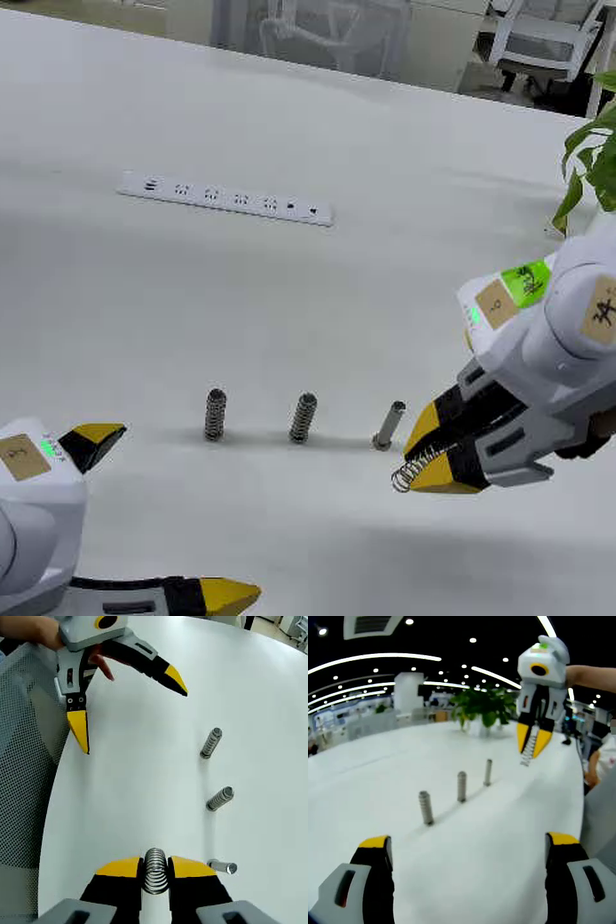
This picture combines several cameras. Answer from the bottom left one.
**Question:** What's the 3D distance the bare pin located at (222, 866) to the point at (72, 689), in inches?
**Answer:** 9.7in

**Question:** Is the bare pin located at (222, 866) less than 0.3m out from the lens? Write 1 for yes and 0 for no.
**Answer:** 1

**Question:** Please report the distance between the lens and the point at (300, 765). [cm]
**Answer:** 26.9cm

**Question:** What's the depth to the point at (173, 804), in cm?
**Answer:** 23.6cm

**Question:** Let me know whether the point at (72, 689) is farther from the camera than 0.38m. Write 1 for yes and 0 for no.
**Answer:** 0

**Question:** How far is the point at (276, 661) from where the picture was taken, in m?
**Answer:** 0.430m

